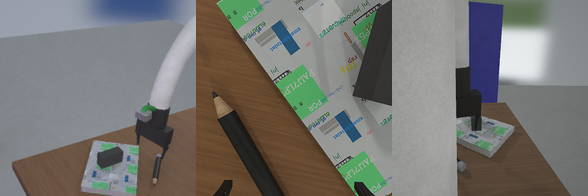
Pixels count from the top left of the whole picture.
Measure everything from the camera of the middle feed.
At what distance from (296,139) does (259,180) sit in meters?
0.052

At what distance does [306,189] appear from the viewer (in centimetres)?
22.6

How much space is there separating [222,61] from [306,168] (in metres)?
0.133

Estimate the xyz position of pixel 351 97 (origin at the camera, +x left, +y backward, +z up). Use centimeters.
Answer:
(-5.0, -20.1, 0.1)

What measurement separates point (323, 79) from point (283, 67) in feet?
0.118

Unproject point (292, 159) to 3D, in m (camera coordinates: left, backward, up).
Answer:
(0.002, -0.222, -0.061)

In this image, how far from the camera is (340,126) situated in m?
0.203

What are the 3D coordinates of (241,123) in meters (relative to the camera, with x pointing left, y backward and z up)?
(0.048, -0.203, -0.024)

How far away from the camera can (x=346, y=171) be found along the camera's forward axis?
0.679ft

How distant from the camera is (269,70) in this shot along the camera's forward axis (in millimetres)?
193

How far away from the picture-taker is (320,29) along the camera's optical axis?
0.193 meters

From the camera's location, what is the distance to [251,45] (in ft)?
0.622

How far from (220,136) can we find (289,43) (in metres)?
0.110

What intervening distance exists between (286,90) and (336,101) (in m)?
0.046

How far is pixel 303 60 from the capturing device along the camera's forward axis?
0.637 ft

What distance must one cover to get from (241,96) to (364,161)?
0.129 metres

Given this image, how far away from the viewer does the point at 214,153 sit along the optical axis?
216 millimetres

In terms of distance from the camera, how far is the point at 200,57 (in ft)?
0.675
